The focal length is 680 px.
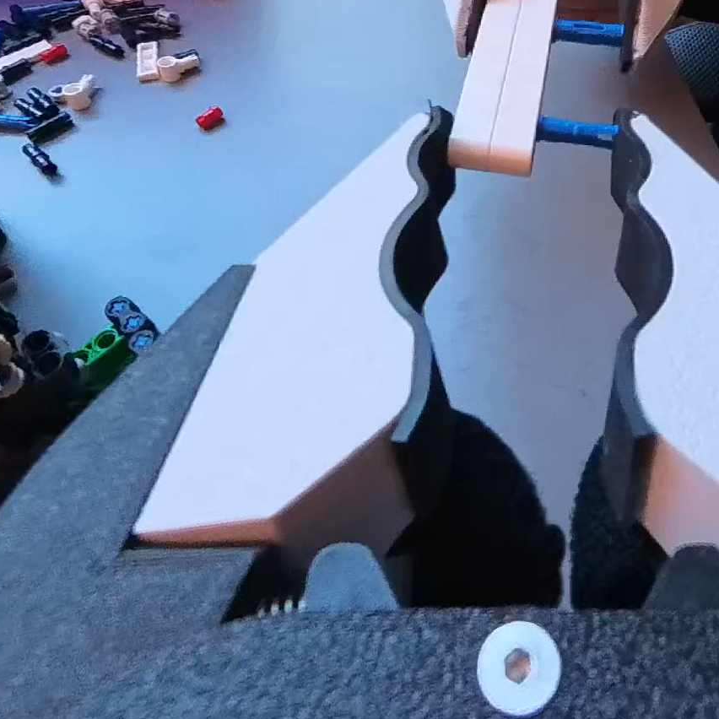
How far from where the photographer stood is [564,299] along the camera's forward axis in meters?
0.22

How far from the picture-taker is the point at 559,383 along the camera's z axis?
0.671ft

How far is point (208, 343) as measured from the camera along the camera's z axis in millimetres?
91

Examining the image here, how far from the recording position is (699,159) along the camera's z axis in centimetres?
24.0

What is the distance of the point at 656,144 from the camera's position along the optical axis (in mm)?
106

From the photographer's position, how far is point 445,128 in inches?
4.87

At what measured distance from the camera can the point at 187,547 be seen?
0.241ft

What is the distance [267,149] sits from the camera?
0.885ft

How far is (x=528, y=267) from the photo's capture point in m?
0.23
